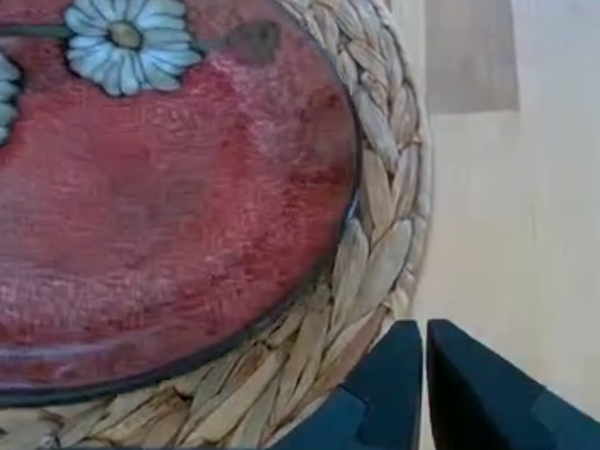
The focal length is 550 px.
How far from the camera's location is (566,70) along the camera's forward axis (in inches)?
10.62

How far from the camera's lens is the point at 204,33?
0.901ft

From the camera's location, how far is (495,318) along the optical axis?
22.5 cm

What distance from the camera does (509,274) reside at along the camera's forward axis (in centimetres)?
23.2

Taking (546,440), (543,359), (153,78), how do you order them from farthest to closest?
(153,78), (543,359), (546,440)

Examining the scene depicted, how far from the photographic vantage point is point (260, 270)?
0.236 meters

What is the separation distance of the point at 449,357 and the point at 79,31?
247 millimetres

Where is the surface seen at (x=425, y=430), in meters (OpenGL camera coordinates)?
(0.021, -0.034, -0.088)

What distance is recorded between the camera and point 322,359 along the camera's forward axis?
219mm

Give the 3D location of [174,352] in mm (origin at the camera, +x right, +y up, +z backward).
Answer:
(-50, -52, -226)

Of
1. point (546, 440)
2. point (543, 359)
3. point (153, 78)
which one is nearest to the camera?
point (546, 440)

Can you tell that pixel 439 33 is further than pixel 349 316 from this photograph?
Yes

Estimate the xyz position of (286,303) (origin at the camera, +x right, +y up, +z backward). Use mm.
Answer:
(-5, -32, -228)

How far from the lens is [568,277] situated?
0.225 metres

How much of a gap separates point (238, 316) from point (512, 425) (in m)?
0.175

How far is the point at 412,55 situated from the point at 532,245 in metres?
0.123

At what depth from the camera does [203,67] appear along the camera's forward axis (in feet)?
0.893

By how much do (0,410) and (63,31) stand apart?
168 mm

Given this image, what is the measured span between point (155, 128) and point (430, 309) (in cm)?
14.9

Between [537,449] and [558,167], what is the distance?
0.221m

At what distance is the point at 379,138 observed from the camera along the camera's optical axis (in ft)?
0.888

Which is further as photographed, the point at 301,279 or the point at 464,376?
the point at 301,279
